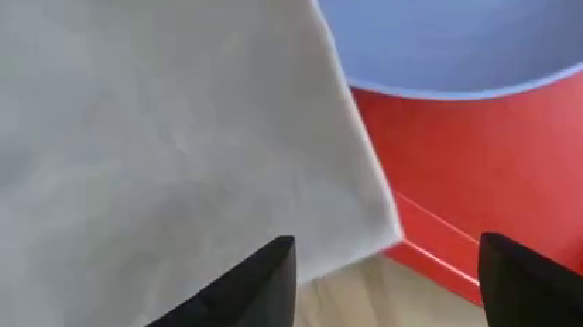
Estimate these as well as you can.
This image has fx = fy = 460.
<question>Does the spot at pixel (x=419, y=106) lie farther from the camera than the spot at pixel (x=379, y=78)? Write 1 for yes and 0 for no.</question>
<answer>1</answer>
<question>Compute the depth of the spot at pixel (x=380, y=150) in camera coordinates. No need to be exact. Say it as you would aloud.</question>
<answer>Seven inches.</answer>
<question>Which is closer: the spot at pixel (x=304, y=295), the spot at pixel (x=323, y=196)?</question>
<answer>The spot at pixel (x=323, y=196).</answer>
